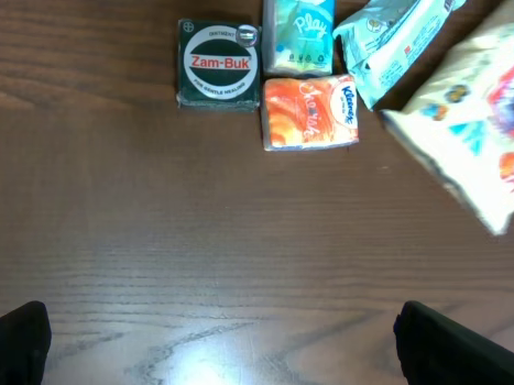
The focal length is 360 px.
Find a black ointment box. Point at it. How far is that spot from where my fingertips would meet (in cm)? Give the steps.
Where the fingertips would meet: at (217, 323), depth ~ 9.5 cm
Black ointment box: at (219, 64), depth ~ 26.9 cm
Ahead = object depth - fingertip depth = 26.9 - 9.5 = 17.4 cm
Right of the fingertips ~ 0.0 cm
Down from the fingertips ~ -13.4 cm
Total distance = sqrt(ahead**2 + right**2 + down**2) = sqrt(17.4**2 + 0.0**2 + (-13.4)**2) = 22.0 cm
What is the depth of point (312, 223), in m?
0.31
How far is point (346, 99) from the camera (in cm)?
27.5
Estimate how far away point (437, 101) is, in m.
0.28
